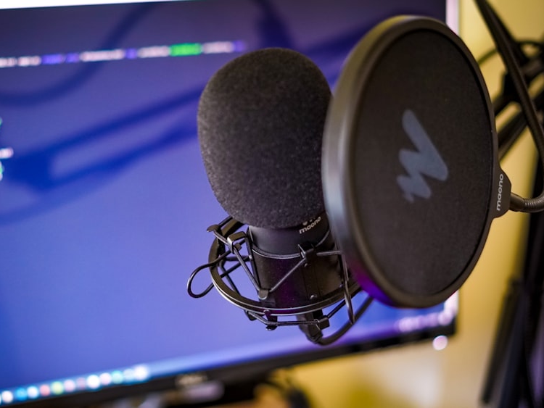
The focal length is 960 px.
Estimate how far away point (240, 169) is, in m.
0.535
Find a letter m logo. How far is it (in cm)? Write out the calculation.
Pixel: (419, 160)
Edges: (413, 111), (423, 198)
Span in pixels = √((423 - 413)² + (198 - 111)²) = 88 px
Actual span ≈ 4.8 cm
Distance from the camera = focal length · actual span / span in pixels = 960 · 4.8 / 88 = 52.4 cm
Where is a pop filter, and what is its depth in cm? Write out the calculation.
Pixel: (410, 162)
Edges: (410, 19), (413, 306)
Span in pixels = √((413 - 410)² + (306 - 19)²) = 287 px
Actual span ≈ 15.7 cm
Distance from the camera = focal length · actual span / span in pixels = 960 · 15.7 / 287 = 52.5 cm
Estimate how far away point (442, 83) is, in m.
0.549
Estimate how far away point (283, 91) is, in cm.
53.1
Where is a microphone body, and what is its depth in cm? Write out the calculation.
Pixel: (305, 277)
Edges: (279, 230), (323, 335)
Span in pixels = √((323 - 279)² + (335 - 230)²) = 114 px
Actual span ≈ 6.9 cm
Distance from the camera = focal length · actual span / span in pixels = 960 · 6.9 / 114 = 58.1 cm
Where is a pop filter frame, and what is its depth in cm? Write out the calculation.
Pixel: (347, 172)
Edges: (384, 22), (395, 305)
Span in pixels = √((395 - 384)² + (305 - 22)²) = 283 px
Actual span ≈ 14.5 cm
Distance from the camera = focal length · actual span / span in pixels = 960 · 14.5 / 283 = 49.2 cm
